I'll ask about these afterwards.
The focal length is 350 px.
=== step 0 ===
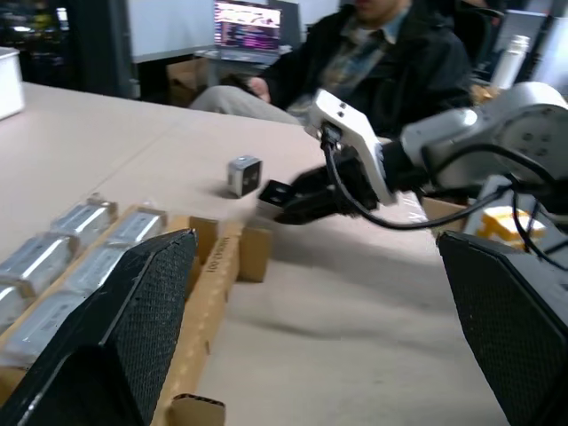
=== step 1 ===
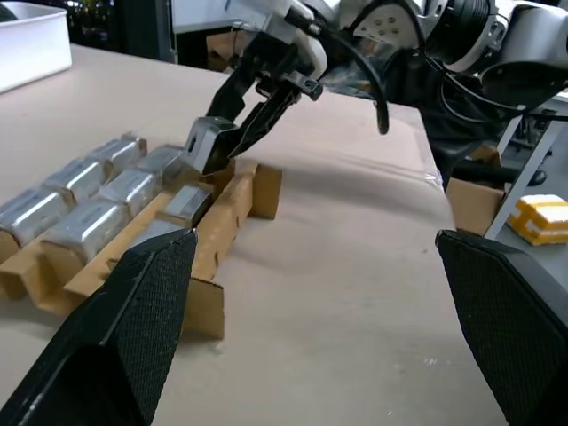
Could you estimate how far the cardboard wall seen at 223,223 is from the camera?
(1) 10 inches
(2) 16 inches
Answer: (1) 10 inches
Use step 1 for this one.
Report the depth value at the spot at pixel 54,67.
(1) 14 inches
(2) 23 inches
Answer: (2) 23 inches
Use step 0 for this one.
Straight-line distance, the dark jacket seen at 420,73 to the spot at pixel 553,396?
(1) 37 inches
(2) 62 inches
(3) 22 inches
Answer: (1) 37 inches
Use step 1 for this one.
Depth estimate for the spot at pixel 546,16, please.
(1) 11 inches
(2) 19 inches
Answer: (1) 11 inches
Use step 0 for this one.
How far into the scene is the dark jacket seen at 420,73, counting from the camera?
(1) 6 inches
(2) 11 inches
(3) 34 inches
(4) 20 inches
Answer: (3) 34 inches
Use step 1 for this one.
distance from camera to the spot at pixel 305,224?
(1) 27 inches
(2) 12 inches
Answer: (2) 12 inches
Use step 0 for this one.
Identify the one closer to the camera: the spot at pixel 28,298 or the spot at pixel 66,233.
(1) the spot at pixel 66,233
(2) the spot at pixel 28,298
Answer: (2) the spot at pixel 28,298
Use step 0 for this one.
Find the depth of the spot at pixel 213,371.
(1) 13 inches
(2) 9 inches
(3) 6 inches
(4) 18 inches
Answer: (2) 9 inches
